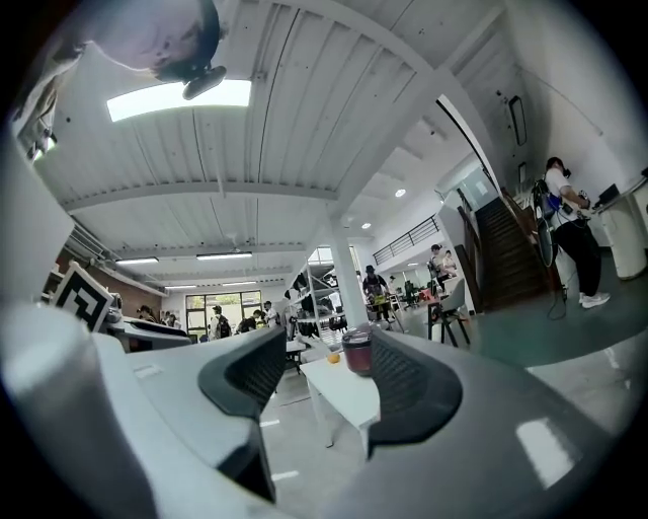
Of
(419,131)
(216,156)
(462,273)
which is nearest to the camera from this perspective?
(216,156)

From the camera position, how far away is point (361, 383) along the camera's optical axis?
556 mm

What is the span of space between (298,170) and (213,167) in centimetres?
106.7

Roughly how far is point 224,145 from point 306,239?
2714 millimetres

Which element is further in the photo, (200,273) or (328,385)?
(200,273)

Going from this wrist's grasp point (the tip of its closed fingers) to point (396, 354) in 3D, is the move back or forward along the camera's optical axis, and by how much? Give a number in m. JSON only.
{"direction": "back", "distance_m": 0.042}

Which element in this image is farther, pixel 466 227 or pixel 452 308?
pixel 466 227

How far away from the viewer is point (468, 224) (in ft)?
10.413

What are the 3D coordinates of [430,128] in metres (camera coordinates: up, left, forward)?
(4.147, -3.324, 3.506)

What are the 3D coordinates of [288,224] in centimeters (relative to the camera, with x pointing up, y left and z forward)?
(62.6, 81.6, 296.5)

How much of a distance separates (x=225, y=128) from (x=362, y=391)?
2.217 metres

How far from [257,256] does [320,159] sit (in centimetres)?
319.2

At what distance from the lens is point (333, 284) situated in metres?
2.644

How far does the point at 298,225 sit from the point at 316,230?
0.403 m

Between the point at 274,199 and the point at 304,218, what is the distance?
785mm

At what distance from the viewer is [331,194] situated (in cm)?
228.2

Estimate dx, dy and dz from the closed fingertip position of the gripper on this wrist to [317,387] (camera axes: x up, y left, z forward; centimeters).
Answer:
(-60.1, 4.9, 50.6)

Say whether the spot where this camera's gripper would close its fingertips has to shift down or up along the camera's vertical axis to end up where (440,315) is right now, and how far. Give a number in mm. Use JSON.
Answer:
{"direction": "down", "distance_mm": 524}

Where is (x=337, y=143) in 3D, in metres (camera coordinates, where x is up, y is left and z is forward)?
(1.325, -0.106, 1.558)

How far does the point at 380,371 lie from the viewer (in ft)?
0.255

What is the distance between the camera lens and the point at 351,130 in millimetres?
1414

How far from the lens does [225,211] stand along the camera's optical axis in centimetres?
215.9

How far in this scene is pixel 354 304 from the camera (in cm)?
208.4

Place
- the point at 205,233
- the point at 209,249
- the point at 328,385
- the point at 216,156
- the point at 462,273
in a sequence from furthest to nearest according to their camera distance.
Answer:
the point at 209,249 > the point at 205,233 > the point at 462,273 > the point at 216,156 > the point at 328,385

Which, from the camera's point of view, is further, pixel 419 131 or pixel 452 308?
pixel 419 131

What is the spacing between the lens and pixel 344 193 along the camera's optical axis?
2.122 m

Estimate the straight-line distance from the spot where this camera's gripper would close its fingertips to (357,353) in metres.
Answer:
0.633
